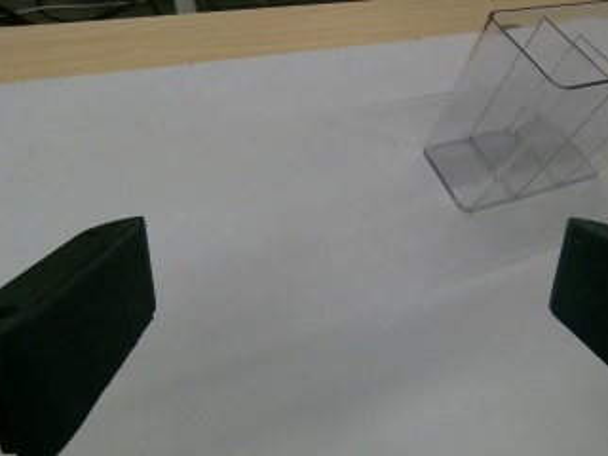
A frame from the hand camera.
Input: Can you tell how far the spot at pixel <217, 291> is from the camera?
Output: 218 mm.
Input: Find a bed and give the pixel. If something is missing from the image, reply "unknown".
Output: unknown
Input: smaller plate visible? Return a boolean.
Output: False
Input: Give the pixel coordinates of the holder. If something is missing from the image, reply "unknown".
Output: <550, 124>
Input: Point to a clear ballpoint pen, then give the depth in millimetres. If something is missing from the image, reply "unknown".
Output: unknown
